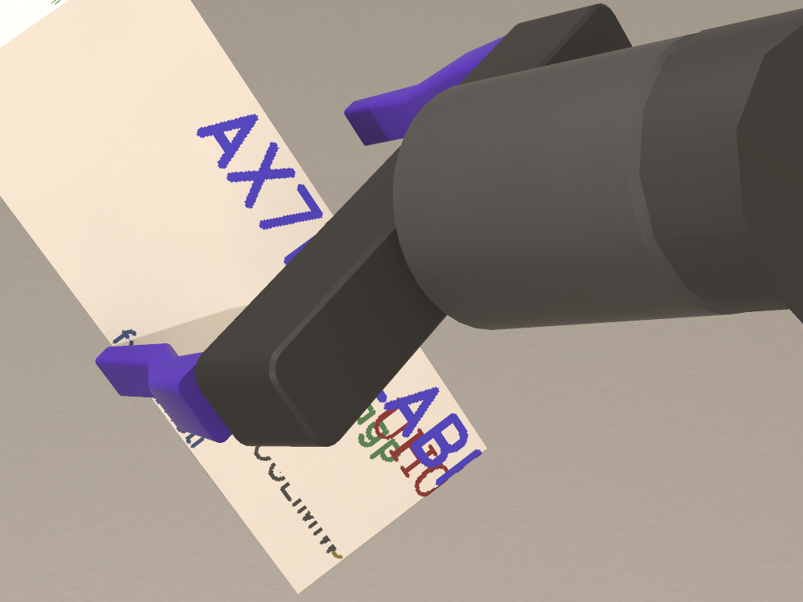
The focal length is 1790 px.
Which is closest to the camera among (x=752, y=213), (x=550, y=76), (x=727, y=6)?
(x=752, y=213)

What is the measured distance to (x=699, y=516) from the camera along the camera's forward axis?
1.738m

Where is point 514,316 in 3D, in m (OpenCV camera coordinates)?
(0.025, 0.003, 0.393)

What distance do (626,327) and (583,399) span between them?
133 mm

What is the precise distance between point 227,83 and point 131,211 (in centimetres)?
4.0

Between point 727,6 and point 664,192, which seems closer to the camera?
point 664,192

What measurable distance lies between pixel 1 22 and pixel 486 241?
0.504 feet

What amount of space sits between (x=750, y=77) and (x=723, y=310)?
2.02 inches

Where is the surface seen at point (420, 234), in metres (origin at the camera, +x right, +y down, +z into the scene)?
(0.004, -0.014, 0.391)

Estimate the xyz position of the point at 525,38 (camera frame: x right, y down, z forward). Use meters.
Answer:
(0.031, -0.067, 0.456)

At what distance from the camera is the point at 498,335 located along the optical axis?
1.967 m

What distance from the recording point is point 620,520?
1.736 metres

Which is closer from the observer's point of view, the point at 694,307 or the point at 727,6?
the point at 694,307

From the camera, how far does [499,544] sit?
5.621ft

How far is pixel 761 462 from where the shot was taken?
179.7 centimetres

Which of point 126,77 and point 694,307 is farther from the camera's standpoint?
point 126,77

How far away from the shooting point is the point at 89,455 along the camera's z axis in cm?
182.4

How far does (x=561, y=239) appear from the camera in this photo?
361 millimetres

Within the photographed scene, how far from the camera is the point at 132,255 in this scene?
45.3 cm

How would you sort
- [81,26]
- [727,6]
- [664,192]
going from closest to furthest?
[664,192] < [81,26] < [727,6]

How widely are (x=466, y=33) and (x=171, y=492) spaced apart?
97.2 centimetres

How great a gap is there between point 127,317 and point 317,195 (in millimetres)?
58

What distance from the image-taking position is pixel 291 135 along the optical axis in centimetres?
229.9
